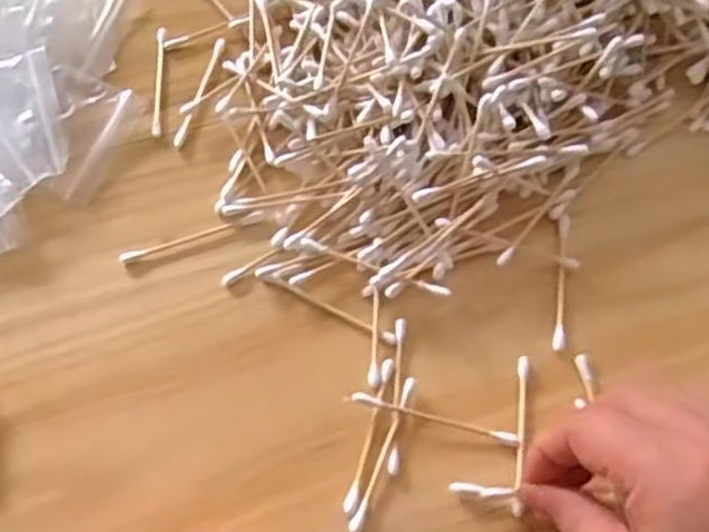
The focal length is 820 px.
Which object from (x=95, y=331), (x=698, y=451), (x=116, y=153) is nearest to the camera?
(x=698, y=451)

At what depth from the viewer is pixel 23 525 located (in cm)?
31.9

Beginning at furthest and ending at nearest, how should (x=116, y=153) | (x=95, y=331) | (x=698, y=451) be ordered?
(x=116, y=153) > (x=95, y=331) > (x=698, y=451)

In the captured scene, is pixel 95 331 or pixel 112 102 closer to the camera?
pixel 95 331

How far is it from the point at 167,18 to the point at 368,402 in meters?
0.242

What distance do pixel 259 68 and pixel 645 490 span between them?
275 mm

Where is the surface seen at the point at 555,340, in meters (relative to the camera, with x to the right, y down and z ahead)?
(0.089, 0.034, 0.390)

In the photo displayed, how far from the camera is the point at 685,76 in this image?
18.17 inches

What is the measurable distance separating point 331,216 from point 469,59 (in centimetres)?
10.3

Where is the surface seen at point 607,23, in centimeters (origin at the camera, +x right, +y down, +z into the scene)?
(11.9, -11.7, 42.8)

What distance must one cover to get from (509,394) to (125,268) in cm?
18.4

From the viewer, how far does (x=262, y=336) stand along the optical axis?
372 mm

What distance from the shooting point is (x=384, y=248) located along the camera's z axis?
0.393 metres

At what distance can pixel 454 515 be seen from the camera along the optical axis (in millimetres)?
346

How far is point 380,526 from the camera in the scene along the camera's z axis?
1.110 feet

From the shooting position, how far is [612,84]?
0.455 m

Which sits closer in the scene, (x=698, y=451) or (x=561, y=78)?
(x=698, y=451)

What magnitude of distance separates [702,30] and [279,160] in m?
0.226

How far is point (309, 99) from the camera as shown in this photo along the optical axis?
16.44 inches

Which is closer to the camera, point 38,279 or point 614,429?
point 614,429

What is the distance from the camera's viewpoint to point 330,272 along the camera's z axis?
1.267ft

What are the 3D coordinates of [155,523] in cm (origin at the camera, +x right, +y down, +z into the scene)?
(-8.3, 10.7, 32.8)

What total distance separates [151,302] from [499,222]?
0.169 m
